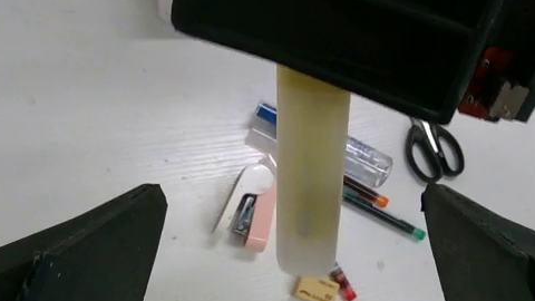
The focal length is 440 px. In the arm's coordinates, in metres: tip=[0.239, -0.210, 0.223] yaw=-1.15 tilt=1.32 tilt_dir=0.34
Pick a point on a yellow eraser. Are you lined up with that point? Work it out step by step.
Yellow eraser: pixel (321, 292)
Where the gripper would land, going straight down: (293, 193)
Gap right in the image ≈ 0.084 m
Gap up in the image ≈ -0.011 m
Image right, in the arm's axes = (cos(yaw), sin(yaw)) = (cos(-1.15), sin(-1.15)) = (0.408, -0.913)
Image up, in the arm's axes = (-sin(yaw), cos(yaw)) = (0.913, 0.408)
Move = gap right × image right + gap up × image up = 0.084 × (0.408, -0.913) + (-0.011) × (0.913, 0.408) = (0.024, -0.081) m
New position = tip + move = (0.239, -0.210) + (0.024, -0.081) = (0.263, -0.291) m
Distance to move = √(0.024² + (-0.081)²) = 0.084 m
Lined up (within 0.02 m)? 0.084 ≥ 0.02, so no
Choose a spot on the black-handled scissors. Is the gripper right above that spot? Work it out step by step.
Black-handled scissors: pixel (430, 138)
Where the gripper would land, going straight down: (293, 193)
Gap right in the image ≈ 0.203 m
Gap up in the image ≈ 0.141 m
Image right, in the arm's axes = (cos(yaw), sin(yaw)) = (cos(-1.15), sin(-1.15)) = (0.408, -0.913)
Image up, in the arm's axes = (-sin(yaw), cos(yaw)) = (0.913, 0.408)
Move = gap right × image right + gap up × image up = 0.203 × (0.408, -0.913) + 0.141 × (0.913, 0.408) = (0.212, -0.128) m
New position = tip + move = (0.239, -0.210) + (0.212, -0.128) = (0.451, -0.338) m
Distance to move = √(0.212² + (-0.128)²) = 0.248 m
Lined up (within 0.02 m)? 0.248 ≥ 0.02, so no
